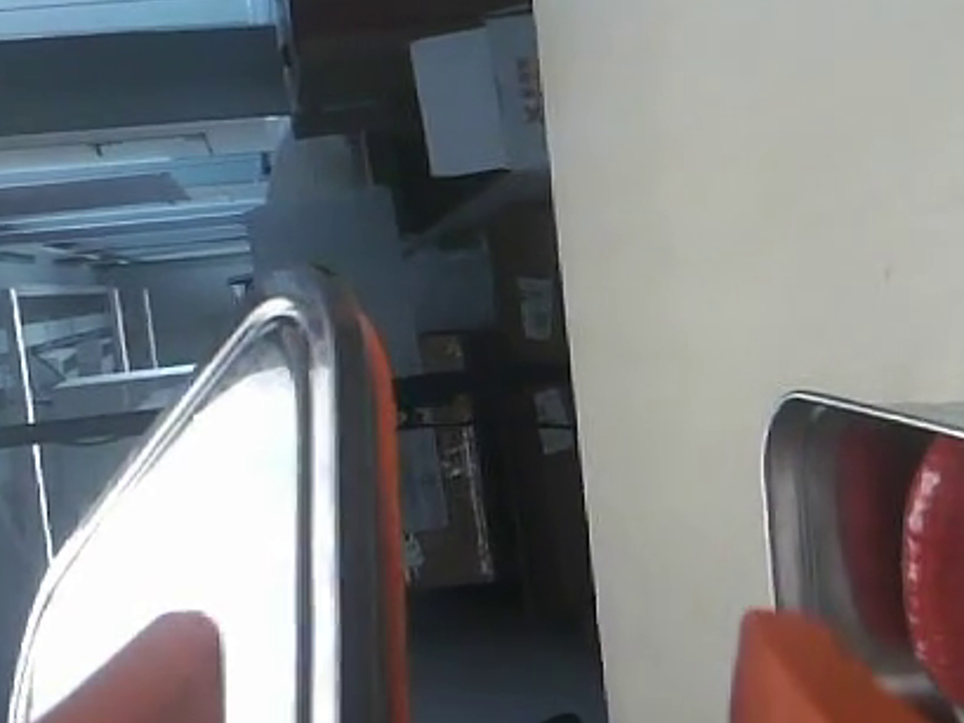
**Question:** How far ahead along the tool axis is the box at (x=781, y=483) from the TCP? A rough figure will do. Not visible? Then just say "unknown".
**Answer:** 269 millimetres

